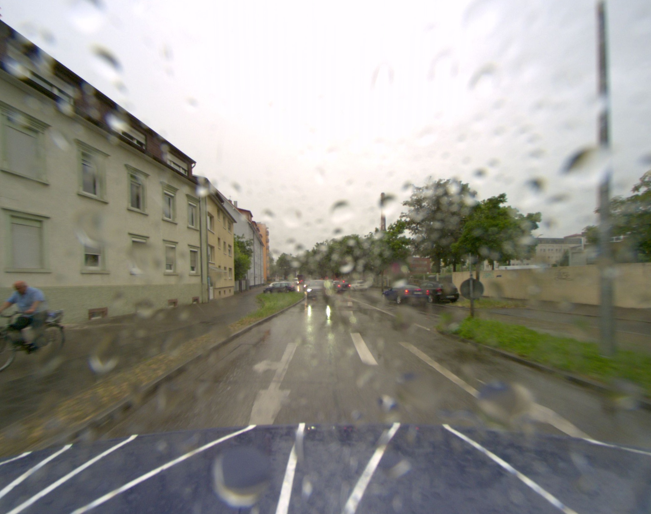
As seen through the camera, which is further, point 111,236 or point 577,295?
point 577,295

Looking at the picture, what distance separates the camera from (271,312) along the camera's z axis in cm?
1315

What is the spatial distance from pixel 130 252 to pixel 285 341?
37.8 ft

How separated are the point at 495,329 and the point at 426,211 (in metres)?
26.6

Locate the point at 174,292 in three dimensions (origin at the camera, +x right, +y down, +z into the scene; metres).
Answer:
(-9.78, 2.29, 17.14)

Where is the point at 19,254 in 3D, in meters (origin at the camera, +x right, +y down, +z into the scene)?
(-10.91, -0.11, 9.13)

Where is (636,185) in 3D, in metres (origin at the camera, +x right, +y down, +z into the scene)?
(15.74, -3.53, 16.19)

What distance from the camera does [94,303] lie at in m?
11.6

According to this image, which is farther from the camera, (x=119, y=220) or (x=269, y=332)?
(x=119, y=220)

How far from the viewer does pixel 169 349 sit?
666cm

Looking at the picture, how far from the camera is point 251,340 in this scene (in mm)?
7604

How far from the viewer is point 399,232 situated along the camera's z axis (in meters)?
28.9

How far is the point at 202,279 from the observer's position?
20495 mm

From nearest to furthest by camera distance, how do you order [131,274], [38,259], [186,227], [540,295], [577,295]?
[38,259], [131,274], [577,295], [540,295], [186,227]

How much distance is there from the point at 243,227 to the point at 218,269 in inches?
1172

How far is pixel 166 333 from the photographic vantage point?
8876mm

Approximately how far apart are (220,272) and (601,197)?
23.0m

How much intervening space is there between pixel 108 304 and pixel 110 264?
1.94 meters

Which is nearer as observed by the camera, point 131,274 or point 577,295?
point 131,274

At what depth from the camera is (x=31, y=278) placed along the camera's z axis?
30.5ft

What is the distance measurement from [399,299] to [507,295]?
7612 mm

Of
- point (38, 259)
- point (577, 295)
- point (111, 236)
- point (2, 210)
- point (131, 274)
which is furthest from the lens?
point (577, 295)

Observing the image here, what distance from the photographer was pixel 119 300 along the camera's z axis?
12907 mm
